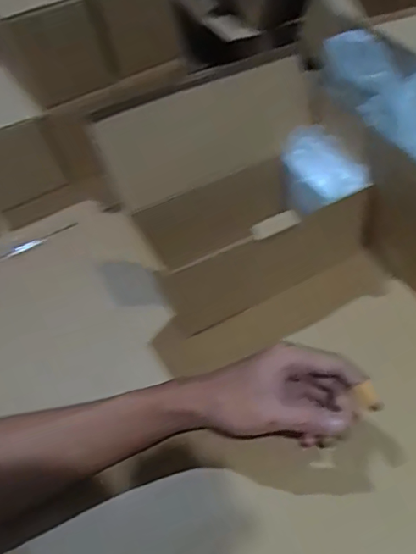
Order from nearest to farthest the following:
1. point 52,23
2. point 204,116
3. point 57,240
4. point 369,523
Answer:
point 369,523 < point 204,116 < point 57,240 < point 52,23

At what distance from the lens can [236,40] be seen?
2.266 ft

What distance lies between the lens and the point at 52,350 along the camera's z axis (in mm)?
631

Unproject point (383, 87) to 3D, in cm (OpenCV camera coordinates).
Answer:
(16.3, -17.1, 45.4)

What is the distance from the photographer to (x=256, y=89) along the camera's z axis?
49.9 cm

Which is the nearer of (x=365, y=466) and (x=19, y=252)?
(x=365, y=466)

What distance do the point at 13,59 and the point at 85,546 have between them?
625 millimetres

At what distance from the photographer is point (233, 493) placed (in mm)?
404

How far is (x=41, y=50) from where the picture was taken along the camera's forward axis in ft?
2.385

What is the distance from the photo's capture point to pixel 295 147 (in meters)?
0.523

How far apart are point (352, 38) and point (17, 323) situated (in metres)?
0.463

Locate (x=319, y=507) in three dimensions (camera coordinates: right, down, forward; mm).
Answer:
(93, 191, 386)

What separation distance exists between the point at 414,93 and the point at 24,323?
0.480m

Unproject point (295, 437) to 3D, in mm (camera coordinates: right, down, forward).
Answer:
(78, 143, 423)

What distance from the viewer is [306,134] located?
52.0 centimetres

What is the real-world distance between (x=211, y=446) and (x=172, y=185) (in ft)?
0.861

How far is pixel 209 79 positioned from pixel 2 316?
348mm

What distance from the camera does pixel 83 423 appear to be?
401 mm

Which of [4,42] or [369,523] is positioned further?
[4,42]

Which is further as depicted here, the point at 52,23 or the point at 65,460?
the point at 52,23

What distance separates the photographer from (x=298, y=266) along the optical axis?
528 mm

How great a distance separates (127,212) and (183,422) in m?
0.231

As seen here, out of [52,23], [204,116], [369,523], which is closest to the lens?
[369,523]
